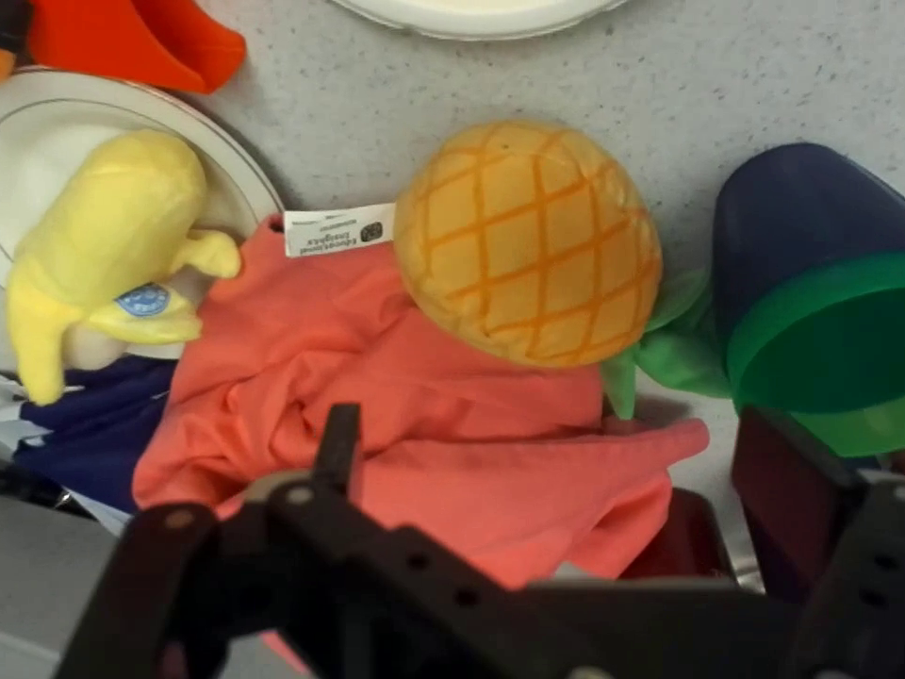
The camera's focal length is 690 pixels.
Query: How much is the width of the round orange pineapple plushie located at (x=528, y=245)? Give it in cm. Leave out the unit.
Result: 9.4
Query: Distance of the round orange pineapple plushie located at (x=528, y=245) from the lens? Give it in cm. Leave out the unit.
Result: 22.4
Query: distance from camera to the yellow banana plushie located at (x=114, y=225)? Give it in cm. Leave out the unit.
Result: 24.9
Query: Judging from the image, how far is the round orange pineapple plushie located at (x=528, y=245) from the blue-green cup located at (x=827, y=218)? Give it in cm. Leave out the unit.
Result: 9.3
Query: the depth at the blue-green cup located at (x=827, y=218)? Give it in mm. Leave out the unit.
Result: 217
